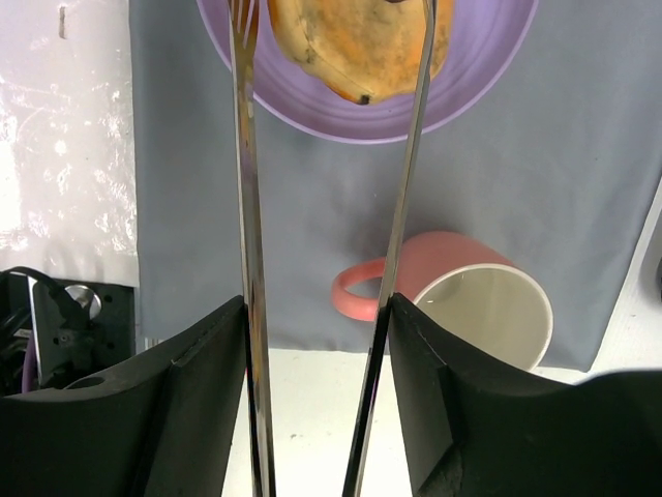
Operator: how far is it the pink mug at <455, 296> to point <570, 108>
a: 149 millimetres b: 243 millimetres
Robot: a
Operator: Compute the depth of point <204, 66> in camera coordinates.
a: 261 millimetres b: 417 millimetres
Robot: a
Operator: Check whether the distance from the camera to the pink mug at <455, 296> is below 220 millimetres.
a: No b: Yes
Robot: a
Operator: Please estimate how far point <68, 169> lies from point <65, 57>.
a: 198 millimetres b: 119 millimetres c: 71 millimetres d: 43 millimetres
Robot: c
Operator: Please report the distance between the lens and point <620, 28>.
a: 94 millimetres b: 427 millimetres c: 258 millimetres d: 156 millimetres
Robot: c
